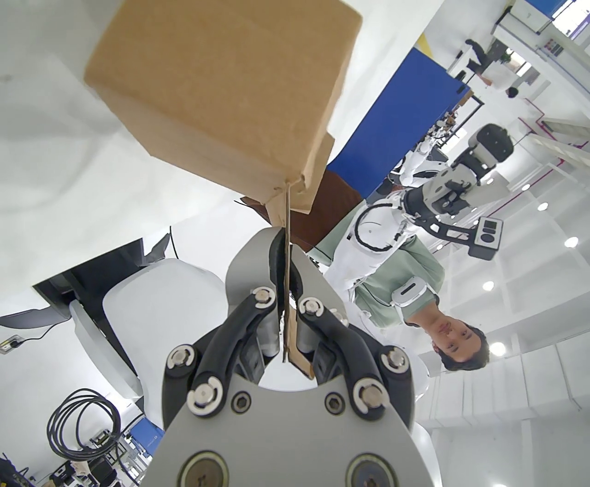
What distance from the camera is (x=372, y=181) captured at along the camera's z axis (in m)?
1.01

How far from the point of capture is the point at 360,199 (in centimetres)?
99.9

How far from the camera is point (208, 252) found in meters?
2.22

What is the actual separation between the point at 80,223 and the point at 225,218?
189.8cm

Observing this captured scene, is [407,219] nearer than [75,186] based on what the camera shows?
No

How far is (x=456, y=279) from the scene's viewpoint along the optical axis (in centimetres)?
477.8

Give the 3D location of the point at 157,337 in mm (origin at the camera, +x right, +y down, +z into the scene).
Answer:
(-186, 128, 312)

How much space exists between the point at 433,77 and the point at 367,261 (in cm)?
81.9

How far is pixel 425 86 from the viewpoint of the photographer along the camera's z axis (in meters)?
0.80

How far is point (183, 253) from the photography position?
1.85 m

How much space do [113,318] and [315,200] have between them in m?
0.88

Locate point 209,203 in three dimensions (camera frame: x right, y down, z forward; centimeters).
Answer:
(-10.4, -6.2, 29.9)

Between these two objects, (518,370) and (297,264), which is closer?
(297,264)

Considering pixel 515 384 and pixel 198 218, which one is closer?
pixel 198 218

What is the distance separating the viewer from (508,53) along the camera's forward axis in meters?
4.34

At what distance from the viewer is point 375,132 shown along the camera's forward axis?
95.3 centimetres

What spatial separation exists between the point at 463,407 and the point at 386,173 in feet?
16.60
